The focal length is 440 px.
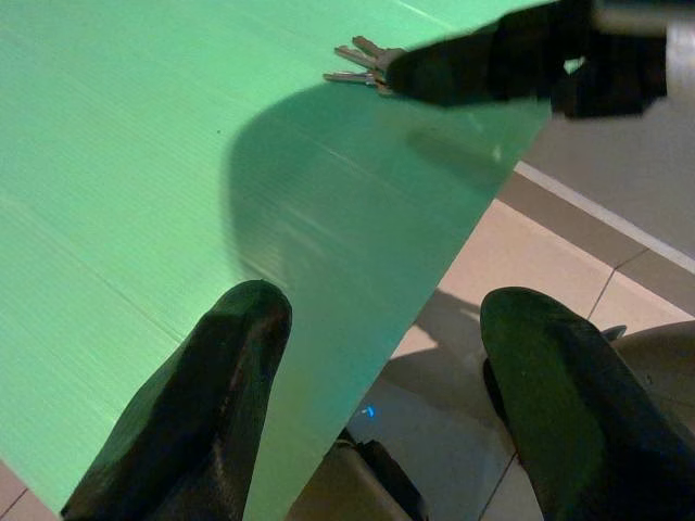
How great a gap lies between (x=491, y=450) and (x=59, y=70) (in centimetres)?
73.5

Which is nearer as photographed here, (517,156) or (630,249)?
(517,156)

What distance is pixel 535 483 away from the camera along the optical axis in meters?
0.081

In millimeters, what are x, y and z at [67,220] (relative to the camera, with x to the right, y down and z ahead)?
(-142, -20, 222)

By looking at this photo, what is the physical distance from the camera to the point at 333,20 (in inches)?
10.89

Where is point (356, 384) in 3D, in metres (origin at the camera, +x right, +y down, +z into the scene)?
(0.002, 0.054, 0.192)

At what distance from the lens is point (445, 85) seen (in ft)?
0.608

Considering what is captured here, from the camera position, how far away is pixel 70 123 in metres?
0.247

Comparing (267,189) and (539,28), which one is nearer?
(539,28)

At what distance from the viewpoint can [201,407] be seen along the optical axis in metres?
0.061

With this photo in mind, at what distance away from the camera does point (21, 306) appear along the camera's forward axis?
8.06 inches

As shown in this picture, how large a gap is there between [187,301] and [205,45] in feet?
0.537

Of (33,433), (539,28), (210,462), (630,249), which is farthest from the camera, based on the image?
(630,249)

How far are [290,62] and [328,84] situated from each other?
0.094 ft

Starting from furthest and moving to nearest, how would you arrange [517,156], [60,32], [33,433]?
[60,32] → [517,156] → [33,433]

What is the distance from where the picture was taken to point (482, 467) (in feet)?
2.318

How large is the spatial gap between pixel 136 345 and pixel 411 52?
0.577 feet

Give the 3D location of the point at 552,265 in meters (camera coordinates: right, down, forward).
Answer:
(0.360, 0.008, 0.797)

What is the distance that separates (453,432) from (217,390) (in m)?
0.736

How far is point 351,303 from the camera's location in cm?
20.7

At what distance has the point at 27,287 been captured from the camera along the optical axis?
20.9 centimetres

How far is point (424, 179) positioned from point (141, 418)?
19.4 cm

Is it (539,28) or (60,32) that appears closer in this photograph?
(539,28)
